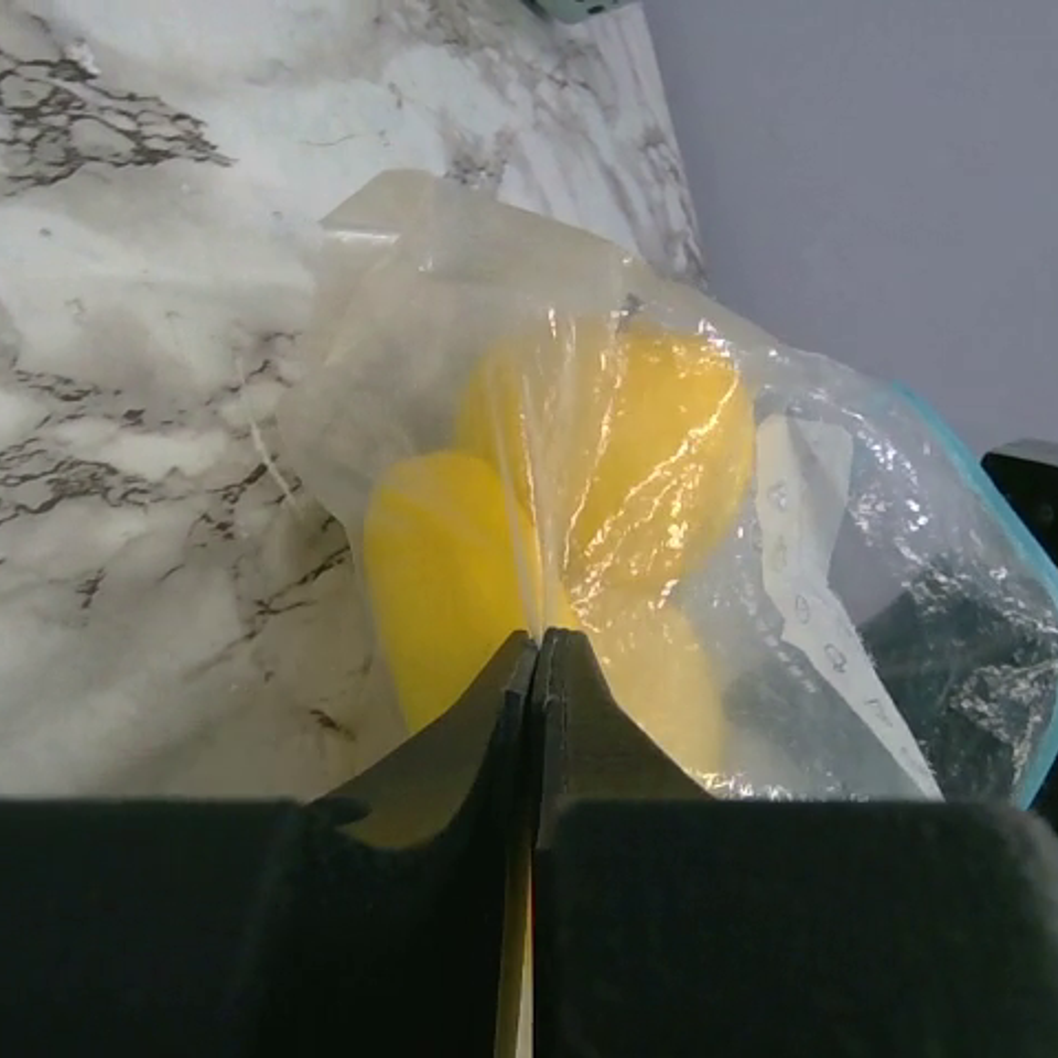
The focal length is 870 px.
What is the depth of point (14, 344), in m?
0.147
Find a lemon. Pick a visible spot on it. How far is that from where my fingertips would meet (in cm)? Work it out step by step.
Where the fingertips would meet: at (541, 648), depth ≈ 14.9 cm
Lemon: at (622, 430), depth ≈ 18.8 cm
Forward = object depth − fingertip depth = 18.8 − 14.9 = 3.9 cm
Right of the fingertips ≈ 1.6 cm
Down from the fingertips ≈ -4.2 cm
Distance = √(forward² + right² + down²) = √(3.9² + 1.6² + (-4.2)²) = 6.0 cm
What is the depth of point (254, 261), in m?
0.207
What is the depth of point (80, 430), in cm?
15.5
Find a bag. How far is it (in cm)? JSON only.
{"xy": [547, 439], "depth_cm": 18.0}
